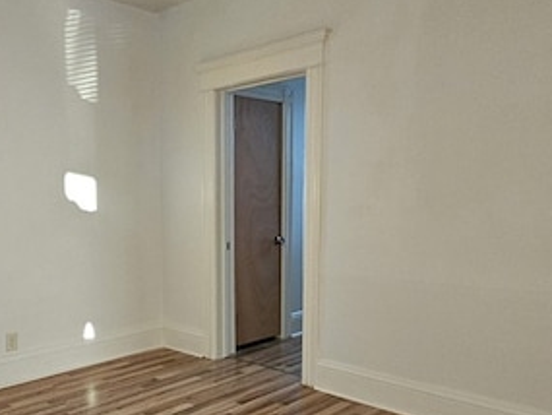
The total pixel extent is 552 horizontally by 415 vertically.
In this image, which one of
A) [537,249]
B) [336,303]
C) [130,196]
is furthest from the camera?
[130,196]

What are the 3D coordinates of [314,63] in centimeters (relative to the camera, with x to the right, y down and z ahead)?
(20, -90, 370)

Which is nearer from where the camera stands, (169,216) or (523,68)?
(523,68)

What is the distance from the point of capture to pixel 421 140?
3.35m

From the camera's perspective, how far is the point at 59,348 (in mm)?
3772

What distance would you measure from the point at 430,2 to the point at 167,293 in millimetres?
2869

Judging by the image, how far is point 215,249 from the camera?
4.31 meters

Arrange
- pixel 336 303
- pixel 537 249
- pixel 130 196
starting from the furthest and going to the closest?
pixel 130 196 > pixel 336 303 > pixel 537 249

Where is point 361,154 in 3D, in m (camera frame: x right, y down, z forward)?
(0.48, -0.31, 3.56)

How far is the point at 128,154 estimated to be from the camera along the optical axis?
434cm

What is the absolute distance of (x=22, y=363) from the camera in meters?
3.52

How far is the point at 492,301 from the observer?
3136mm

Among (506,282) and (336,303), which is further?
(336,303)

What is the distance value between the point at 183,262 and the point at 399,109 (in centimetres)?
210

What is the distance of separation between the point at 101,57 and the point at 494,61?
8.77ft

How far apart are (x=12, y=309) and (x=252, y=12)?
8.91ft

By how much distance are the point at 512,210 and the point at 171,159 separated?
2.57 meters

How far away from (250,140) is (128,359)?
211 cm

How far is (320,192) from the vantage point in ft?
12.2

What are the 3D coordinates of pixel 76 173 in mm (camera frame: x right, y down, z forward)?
(-1543, -260, 3945)

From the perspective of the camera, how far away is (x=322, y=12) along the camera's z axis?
3.69 metres

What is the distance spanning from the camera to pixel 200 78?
431cm
